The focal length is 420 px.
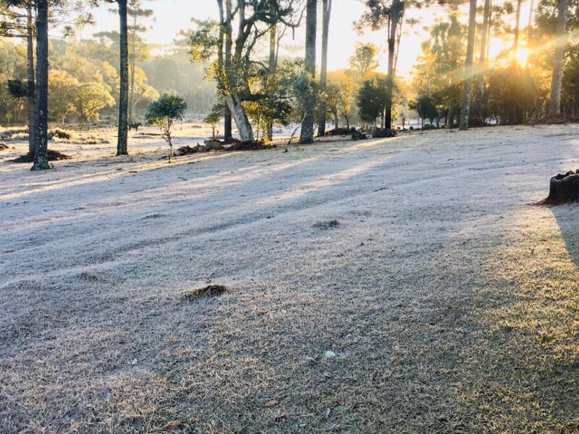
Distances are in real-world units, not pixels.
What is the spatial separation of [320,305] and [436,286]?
2.25 ft

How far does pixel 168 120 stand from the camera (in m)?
14.0

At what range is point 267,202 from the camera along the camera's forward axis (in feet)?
17.2

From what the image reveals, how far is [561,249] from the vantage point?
2737 mm

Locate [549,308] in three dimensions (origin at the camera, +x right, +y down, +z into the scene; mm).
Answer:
(1304, 454, 2098)

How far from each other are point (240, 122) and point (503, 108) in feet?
52.1

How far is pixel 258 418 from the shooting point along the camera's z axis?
5.23 feet

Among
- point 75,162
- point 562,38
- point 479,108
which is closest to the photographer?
point 75,162

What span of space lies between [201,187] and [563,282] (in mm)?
5699

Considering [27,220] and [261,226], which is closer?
[261,226]

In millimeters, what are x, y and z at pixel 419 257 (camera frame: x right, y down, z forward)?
(893, 273, 2856)

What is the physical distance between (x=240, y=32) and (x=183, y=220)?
12272mm

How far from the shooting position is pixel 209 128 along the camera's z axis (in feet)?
116

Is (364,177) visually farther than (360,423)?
Yes

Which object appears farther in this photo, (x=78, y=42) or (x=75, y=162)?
(x=78, y=42)

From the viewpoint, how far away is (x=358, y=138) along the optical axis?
1753cm

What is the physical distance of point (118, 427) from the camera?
62.4 inches

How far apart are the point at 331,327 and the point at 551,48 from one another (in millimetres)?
28199

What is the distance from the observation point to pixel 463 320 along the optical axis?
2077 mm

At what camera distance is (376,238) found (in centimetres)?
335

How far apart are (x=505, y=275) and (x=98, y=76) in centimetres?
4282

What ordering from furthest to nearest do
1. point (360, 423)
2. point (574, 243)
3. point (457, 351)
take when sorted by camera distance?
point (574, 243)
point (457, 351)
point (360, 423)

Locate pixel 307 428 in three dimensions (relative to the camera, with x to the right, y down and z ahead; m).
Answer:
(0.07, 0.76, 1.54)
